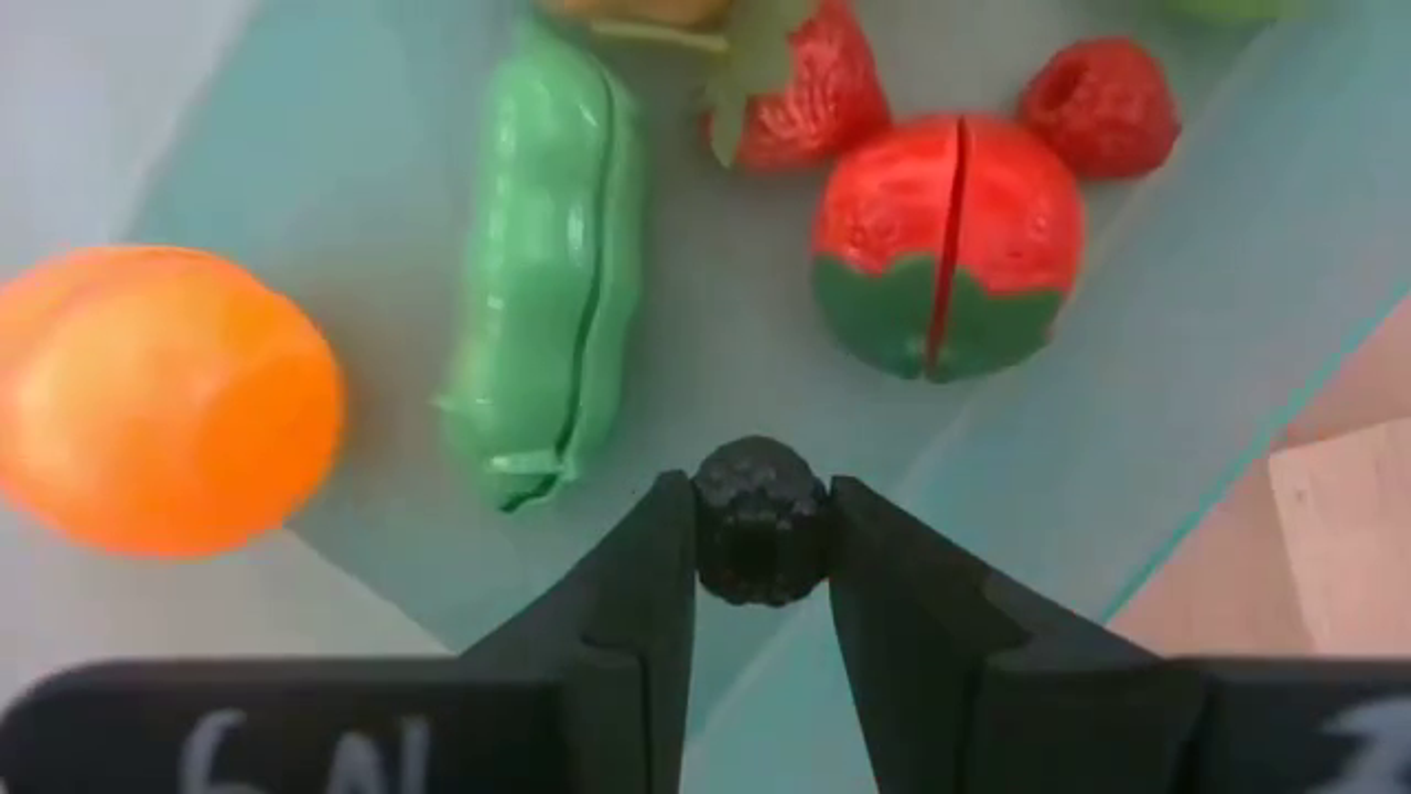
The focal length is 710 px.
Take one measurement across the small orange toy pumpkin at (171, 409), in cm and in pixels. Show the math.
Real size ≈ 5.3 cm
Edge pixels: (171, 248), (171, 556)
Size in pixels = 556 − 248 = 308 px
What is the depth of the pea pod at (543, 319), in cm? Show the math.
Real size ≈ 8.1 cm
Edge pixels: (515, 507), (584, 54)
Size in pixels = √((584 − 515)² + (507 − 54)²) = 458 px
Depth = focal length × real size ÷ size in pixels = 710 × 8.1 ÷ 458 = 12.6 cm
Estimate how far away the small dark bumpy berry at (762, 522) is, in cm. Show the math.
Real size ≈ 2.3 cm
Edge pixels: (760, 437), (765, 602)
Size in pixels = √((765 − 760)² + (602 − 437)²) = 165 px
Depth = focal length × real size ÷ size in pixels = 710 × 2.3 ÷ 165 = 9.9 cm
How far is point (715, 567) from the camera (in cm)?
9.8
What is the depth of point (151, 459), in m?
0.107
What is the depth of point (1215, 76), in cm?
13.1
